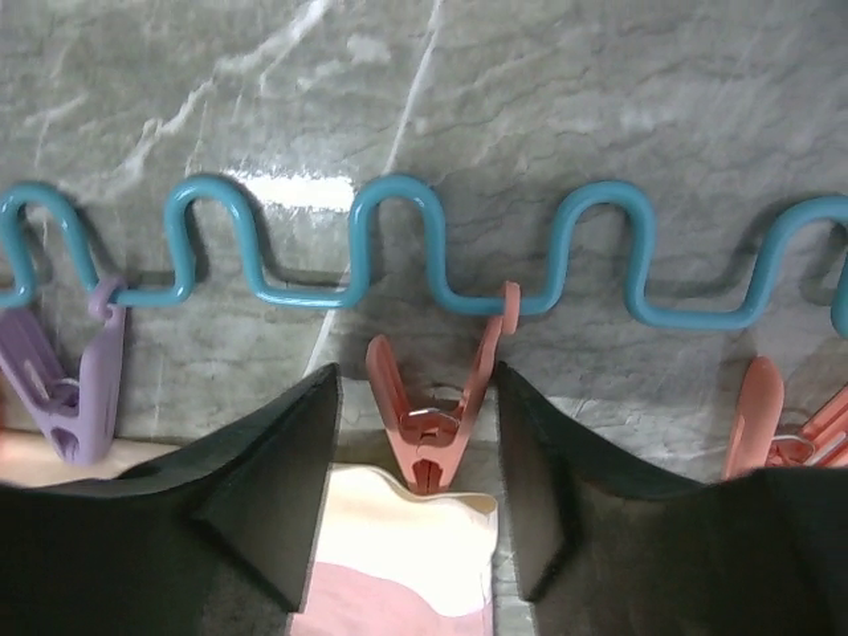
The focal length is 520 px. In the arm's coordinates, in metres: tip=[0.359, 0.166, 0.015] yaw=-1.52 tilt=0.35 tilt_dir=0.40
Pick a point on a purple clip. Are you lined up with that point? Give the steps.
Purple clip: at (74, 411)
Going straight down, the gripper lands at: (417, 371)
Gap right in the image ~ -0.106 m
Gap up in the image ~ -0.015 m
Image right, in the arm's axes = (cos(yaw), sin(yaw)) = (cos(-1.52), sin(-1.52)) = (0.051, -0.999)
Image up, in the arm's axes = (-sin(yaw), cos(yaw)) = (0.999, 0.051)
Move = gap right * image right + gap up * image up = -0.106 * (0.051, -0.999) + (-0.015) * (0.999, 0.051) = (-0.020, 0.105) m
Goal = tip + move = (0.359, 0.166) + (-0.020, 0.105) = (0.339, 0.271) m
Distance to move = sqrt((-0.020)**2 + 0.105**2) = 0.107 m
Lined up (within 0.02 m)? 0.107 >= 0.02, so no
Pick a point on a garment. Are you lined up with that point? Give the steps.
Garment: at (402, 566)
Going straight down, the gripper lands at: (417, 371)
Gap right in the image ~ -0.008 m
Gap up in the image ~ -0.093 m
Image right, in the arm's axes = (cos(yaw), sin(yaw)) = (cos(-1.52), sin(-1.52)) = (0.051, -0.999)
Image up, in the arm's axes = (-sin(yaw), cos(yaw)) = (0.999, 0.051)
Move = gap right * image right + gap up * image up = -0.008 * (0.051, -0.999) + (-0.093) * (0.999, 0.051) = (-0.093, 0.003) m
Goal = tip + move = (0.359, 0.166) + (-0.093, 0.003) = (0.266, 0.169) m
Distance to move = sqrt((-0.093)**2 + 0.003**2) = 0.093 m
Lined up (within 0.02 m)? 0.093 >= 0.02, so no
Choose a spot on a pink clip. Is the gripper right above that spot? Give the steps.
Pink clip: at (428, 437)
Going straight down, the gripper lands at: (417, 371)
Gap right in the image ~ 0.004 m
Gap up in the image ~ -0.014 m
Image right, in the arm's axes = (cos(yaw), sin(yaw)) = (cos(-1.52), sin(-1.52)) = (0.051, -0.999)
Image up, in the arm's axes = (-sin(yaw), cos(yaw)) = (0.999, 0.051)
Move = gap right * image right + gap up * image up = 0.004 * (0.051, -0.999) + (-0.014) * (0.999, 0.051) = (-0.014, -0.005) m
Goal = tip + move = (0.359, 0.166) + (-0.014, -0.005) = (0.345, 0.161) m
Distance to move = sqrt((-0.014)**2 + (-0.005)**2) = 0.015 m
Lined up (within 0.02 m)? 0.015 < 0.02, so yes
